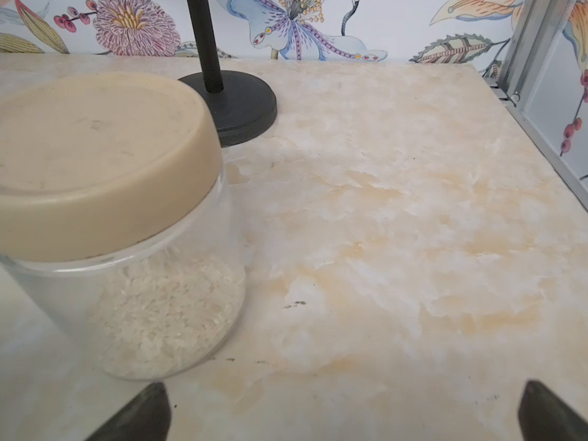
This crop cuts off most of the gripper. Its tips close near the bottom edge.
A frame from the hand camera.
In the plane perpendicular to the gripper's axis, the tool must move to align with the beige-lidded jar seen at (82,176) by 79 millimeters to the left and 48 millimeters up.
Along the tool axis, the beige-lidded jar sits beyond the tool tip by 35 millimeters.
